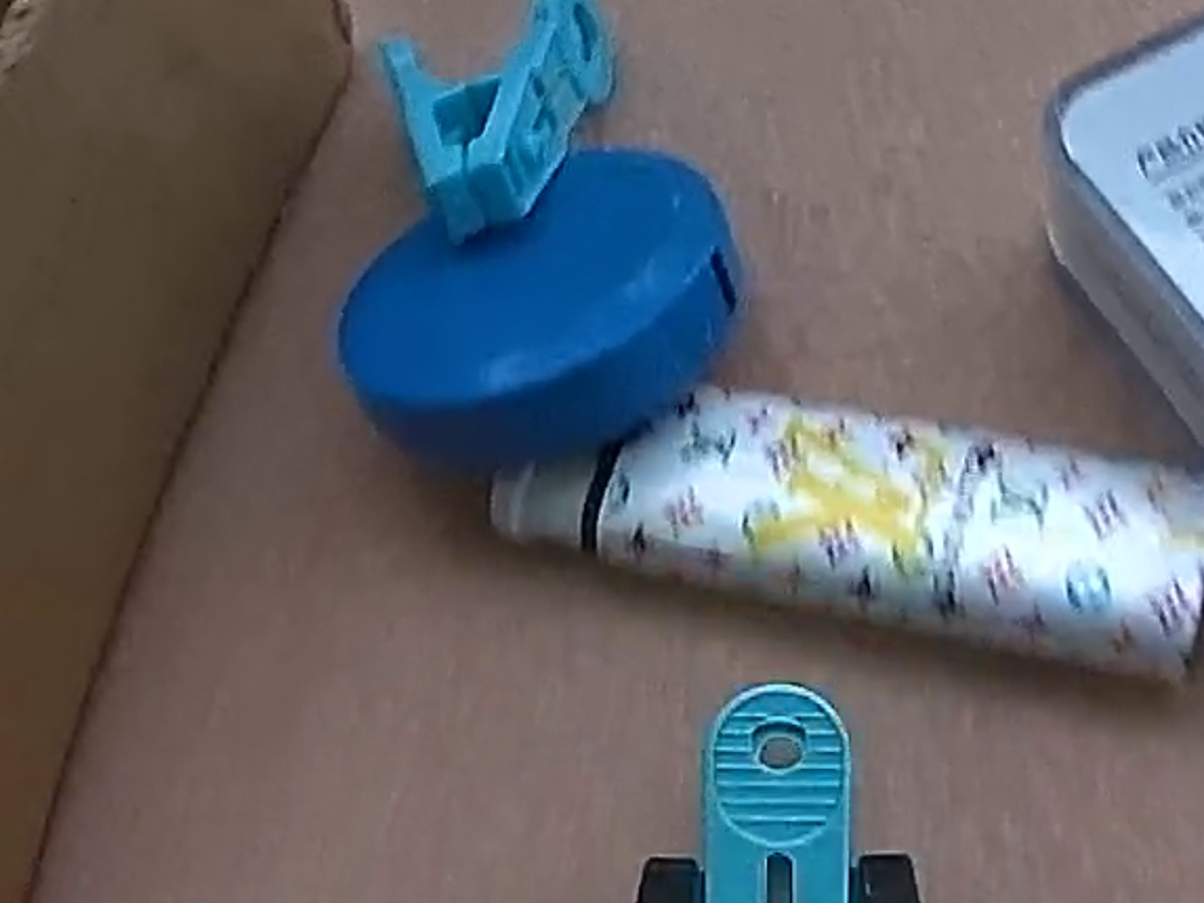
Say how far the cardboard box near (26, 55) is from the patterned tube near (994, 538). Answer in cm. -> 12.1 centimetres
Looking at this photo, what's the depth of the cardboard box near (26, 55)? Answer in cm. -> 12.2 centimetres
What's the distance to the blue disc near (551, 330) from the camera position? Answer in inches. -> 5.5 inches
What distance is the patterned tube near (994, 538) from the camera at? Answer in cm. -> 13.1 centimetres
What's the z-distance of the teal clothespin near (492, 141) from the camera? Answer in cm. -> 14.6 centimetres
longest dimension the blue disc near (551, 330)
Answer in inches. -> 1.8 inches
